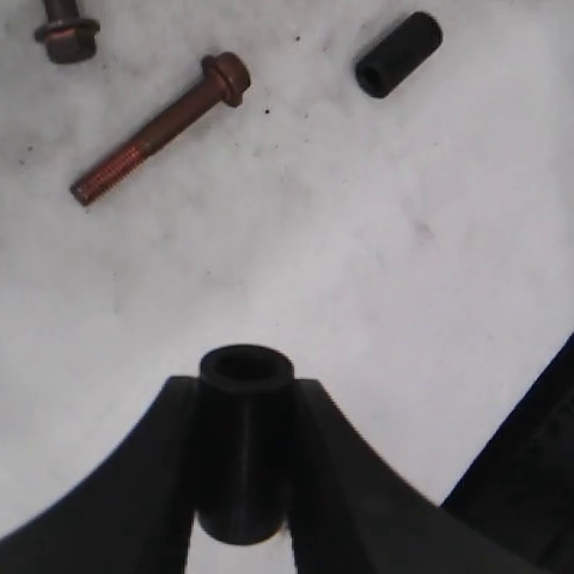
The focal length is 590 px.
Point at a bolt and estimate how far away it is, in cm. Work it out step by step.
Pixel: (225, 83)
Edge pixels: (112, 187), (241, 62)
Span in the image = sqrt((241 - 112)^2 + (187 - 62)^2) = 180 px
True span: about 6.2 cm
Distance = focal length * true span / span in the image = 590 * 6.2 / 180 = 20.3 cm
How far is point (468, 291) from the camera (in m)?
0.285
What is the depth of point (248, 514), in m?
0.108
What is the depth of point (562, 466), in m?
0.321
